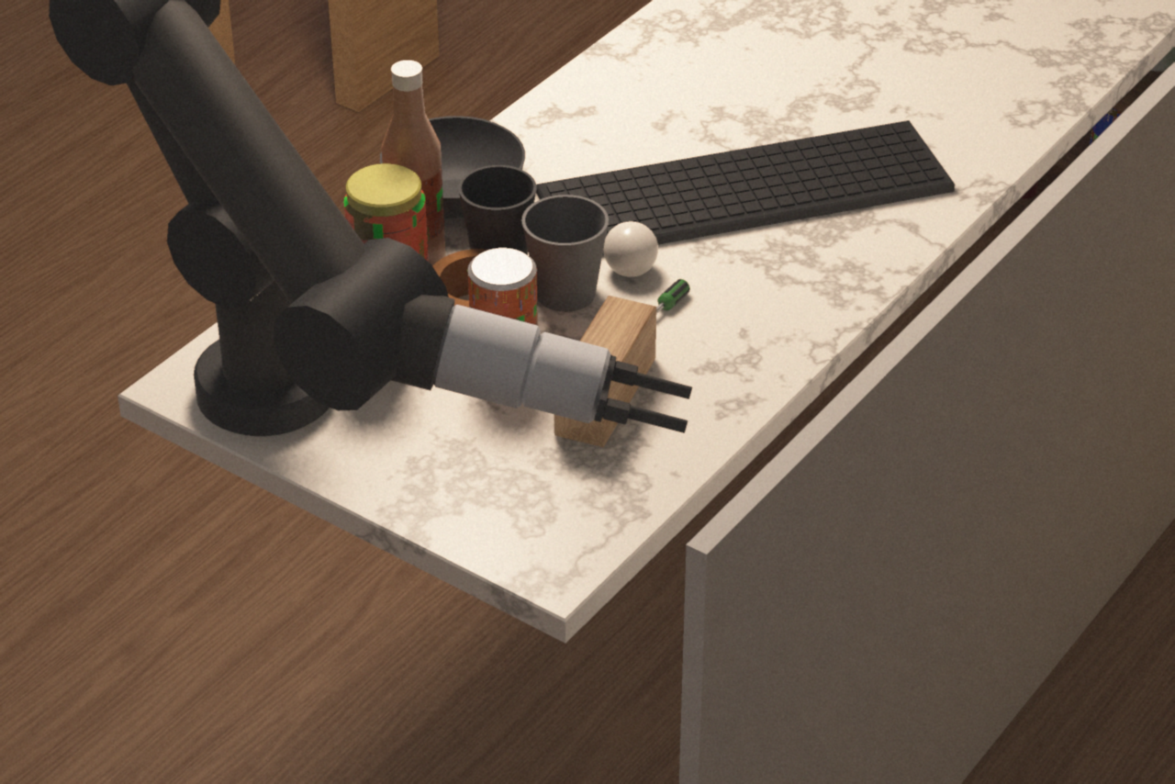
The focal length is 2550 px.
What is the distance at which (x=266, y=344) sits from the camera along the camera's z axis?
2.41m

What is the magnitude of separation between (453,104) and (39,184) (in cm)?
65.5

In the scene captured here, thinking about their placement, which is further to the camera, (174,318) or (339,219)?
(174,318)

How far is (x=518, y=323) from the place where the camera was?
2.16 m

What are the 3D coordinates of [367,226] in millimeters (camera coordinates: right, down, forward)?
(-216, -163, 2509)

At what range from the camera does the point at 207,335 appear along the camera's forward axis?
2.57m

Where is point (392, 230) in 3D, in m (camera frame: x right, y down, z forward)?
(-0.192, -0.159, 2.510)

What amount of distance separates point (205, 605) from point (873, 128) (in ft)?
3.34

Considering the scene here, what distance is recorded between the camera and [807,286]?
2630 mm

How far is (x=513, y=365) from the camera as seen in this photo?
213.6cm

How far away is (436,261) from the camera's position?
2650 millimetres

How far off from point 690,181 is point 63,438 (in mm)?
1074

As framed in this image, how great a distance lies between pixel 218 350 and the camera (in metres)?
2.49

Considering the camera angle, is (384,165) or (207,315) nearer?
(384,165)

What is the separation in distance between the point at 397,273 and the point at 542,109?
77.9cm

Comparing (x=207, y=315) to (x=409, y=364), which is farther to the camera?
(x=207, y=315)

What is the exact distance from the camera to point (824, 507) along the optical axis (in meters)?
2.25
